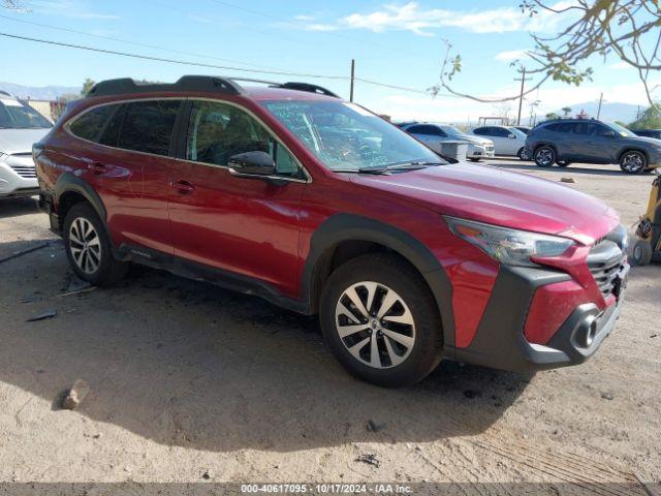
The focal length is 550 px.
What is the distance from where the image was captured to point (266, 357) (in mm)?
3736

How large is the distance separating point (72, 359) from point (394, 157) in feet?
8.70

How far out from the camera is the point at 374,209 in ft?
10.2

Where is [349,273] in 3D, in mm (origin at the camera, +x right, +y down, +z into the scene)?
(114, 151, 3256)

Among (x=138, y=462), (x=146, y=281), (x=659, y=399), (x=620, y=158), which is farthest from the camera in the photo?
(x=620, y=158)

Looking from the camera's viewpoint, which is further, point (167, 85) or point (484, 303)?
point (167, 85)

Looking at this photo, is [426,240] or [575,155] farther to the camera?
[575,155]

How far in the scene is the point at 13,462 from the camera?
2650 mm

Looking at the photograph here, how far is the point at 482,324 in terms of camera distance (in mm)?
2814

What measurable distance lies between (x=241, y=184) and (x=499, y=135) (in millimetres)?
22927

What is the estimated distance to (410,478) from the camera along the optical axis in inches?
100

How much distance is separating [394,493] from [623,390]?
1.75 metres

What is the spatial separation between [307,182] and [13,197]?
662 cm

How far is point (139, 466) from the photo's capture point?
8.62 ft

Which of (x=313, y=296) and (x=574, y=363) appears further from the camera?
(x=313, y=296)

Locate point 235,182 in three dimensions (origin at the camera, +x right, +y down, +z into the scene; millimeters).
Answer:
(-644, -447, 3723)

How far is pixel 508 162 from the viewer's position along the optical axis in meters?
22.6

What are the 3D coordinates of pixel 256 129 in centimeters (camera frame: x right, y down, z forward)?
(-51, -81, 376)

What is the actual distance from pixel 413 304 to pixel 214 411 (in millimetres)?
1269

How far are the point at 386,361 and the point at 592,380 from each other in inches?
52.4

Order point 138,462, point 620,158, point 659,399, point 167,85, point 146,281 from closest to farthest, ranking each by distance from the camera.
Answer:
point 138,462
point 659,399
point 167,85
point 146,281
point 620,158

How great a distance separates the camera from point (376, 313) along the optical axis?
3201 millimetres

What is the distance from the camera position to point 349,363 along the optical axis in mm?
3361
